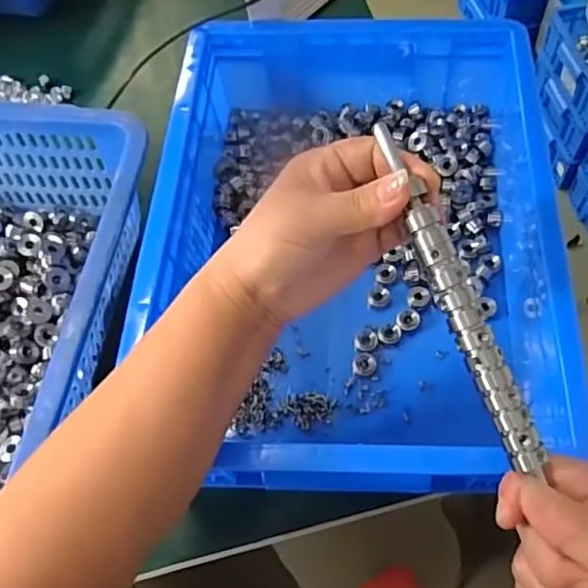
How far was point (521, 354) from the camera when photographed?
45.9cm

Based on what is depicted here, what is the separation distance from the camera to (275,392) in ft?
1.518

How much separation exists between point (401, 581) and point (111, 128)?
0.876m

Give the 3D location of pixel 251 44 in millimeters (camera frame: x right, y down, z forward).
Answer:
(-35, -230, 547)

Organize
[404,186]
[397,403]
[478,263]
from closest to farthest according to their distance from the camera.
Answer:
[404,186], [397,403], [478,263]

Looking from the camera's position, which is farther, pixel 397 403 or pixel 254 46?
pixel 254 46

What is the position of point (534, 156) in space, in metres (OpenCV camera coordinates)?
(0.191, -0.107, 0.434)

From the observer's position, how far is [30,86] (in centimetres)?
67.7

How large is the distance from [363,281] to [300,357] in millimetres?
90

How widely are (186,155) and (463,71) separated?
0.302 metres

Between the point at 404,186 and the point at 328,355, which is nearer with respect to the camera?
the point at 404,186

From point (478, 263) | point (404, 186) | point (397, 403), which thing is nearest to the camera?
point (404, 186)

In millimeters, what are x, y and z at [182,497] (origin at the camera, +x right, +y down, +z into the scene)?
(-59, 112, 312)

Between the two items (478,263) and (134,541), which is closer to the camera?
(134,541)

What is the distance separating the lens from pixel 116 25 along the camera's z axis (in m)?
0.749

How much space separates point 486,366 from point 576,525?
8.4 centimetres

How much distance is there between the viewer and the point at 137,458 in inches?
11.45

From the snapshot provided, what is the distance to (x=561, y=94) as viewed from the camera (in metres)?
1.396

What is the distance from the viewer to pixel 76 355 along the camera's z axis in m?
0.390

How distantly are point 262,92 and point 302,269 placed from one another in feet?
1.190

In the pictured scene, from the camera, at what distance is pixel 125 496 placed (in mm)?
289

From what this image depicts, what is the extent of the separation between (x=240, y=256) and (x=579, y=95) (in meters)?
1.305

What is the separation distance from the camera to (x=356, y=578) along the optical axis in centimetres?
99.9
